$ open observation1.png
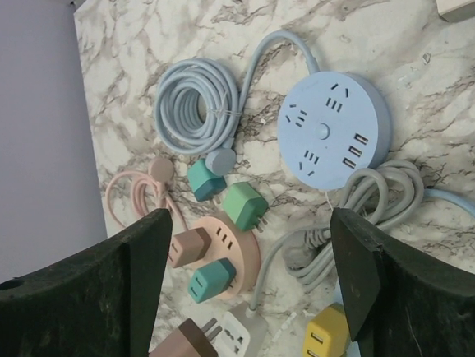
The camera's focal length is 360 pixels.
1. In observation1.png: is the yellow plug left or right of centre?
right
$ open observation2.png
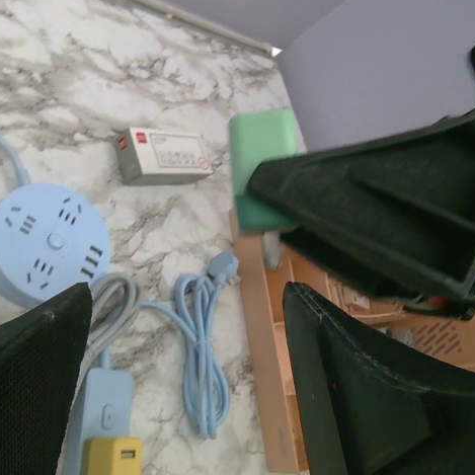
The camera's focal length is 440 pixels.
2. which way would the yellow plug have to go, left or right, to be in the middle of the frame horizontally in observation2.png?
right
